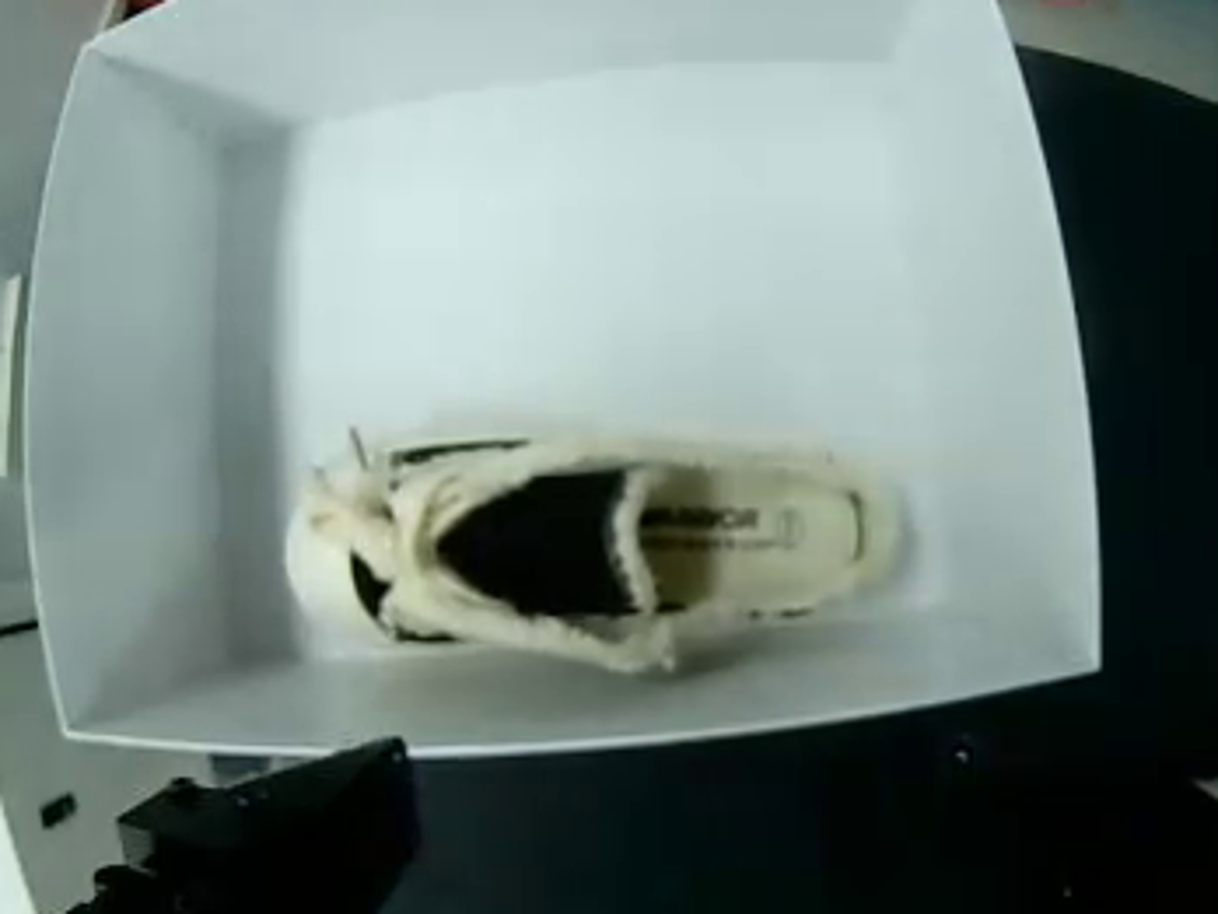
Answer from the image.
Input: Find the distance between the shoe at (589, 548) and the camera. Reply in plain English.
Output: About 11.0 inches from the camera.
Input: How wide should I open the fingers to get around the shoe at (589, 548)? Reply in plain English.
Output: 3.0 inches wide.
